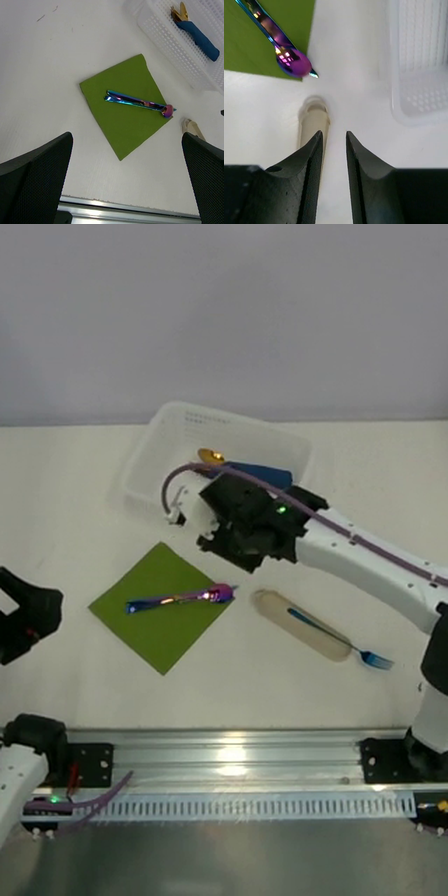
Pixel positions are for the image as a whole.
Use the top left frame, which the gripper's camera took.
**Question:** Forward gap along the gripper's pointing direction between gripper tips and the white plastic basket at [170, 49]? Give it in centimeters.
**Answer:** Moving straight along its axis, the tool tip reaches the level of the white plastic basket at [170, 49] after 37.2 centimeters.

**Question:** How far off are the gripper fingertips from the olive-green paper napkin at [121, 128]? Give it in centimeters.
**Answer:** The distance from the fingertips to the olive-green paper napkin at [121, 128] is 30.5 centimeters.

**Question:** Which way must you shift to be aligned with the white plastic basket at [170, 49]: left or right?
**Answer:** Aligning the TCP with the white plastic basket at [170, 49] requires a shift to the right.

